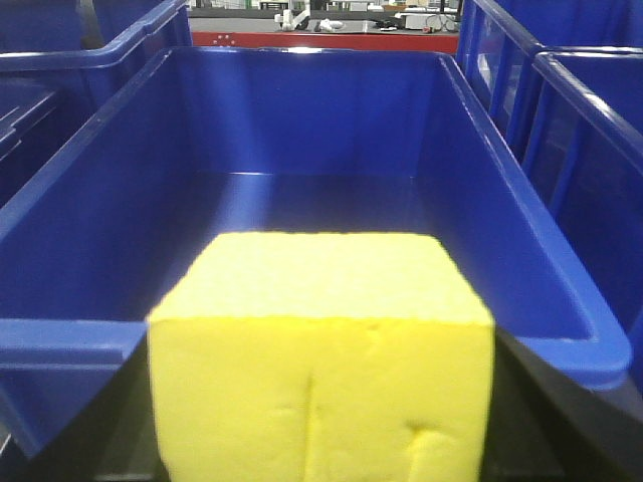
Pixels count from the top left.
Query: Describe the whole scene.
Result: A blurry, bright yellow object fills the lower middle of the view, close to the camera. Behind it is an open blue bin with nothing visible inside, with parts of other blue bins on both sides. A red strip and some small, unclear items can be seen along the top edge.
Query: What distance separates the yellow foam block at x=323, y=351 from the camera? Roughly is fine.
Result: That's 8 centimeters.
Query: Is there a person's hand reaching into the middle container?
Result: No, there is no hand reaching into the middle container.
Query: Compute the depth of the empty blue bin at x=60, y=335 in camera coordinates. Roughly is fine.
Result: Its depth is about 25 centimeters.
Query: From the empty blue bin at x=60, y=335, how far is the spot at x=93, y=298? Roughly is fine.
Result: About 18 centimeters apart.
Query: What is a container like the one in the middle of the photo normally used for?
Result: It is normally used for holding, sorting or carrying items.
